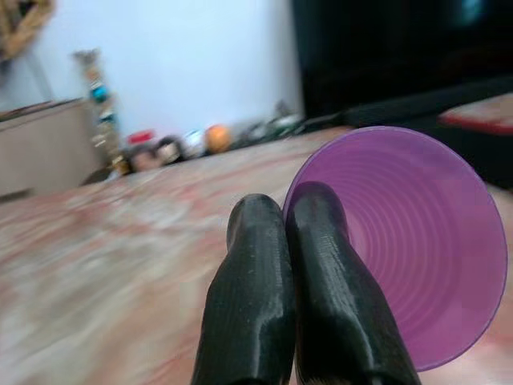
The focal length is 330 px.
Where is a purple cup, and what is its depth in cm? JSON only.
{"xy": [426, 232], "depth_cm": 12.8}
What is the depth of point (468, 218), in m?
0.113
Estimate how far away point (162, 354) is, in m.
0.264
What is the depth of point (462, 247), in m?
0.114
